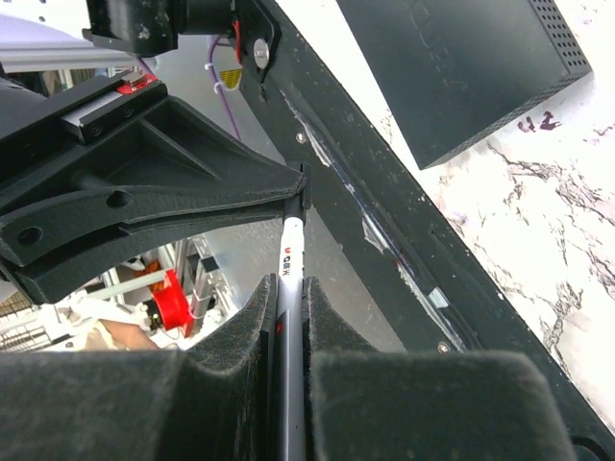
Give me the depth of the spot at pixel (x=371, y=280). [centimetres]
The camera is 36.2 cm from the spot at pixel (x=371, y=280).
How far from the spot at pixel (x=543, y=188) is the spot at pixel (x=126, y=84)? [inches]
roughly 8.9 in
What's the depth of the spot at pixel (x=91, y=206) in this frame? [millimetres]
Around 144 mm.
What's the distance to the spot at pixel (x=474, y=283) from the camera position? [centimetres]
Looks like 27.0 cm.
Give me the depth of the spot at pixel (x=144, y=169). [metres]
Around 0.170 m.
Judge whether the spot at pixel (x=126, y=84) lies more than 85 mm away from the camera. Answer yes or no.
Yes
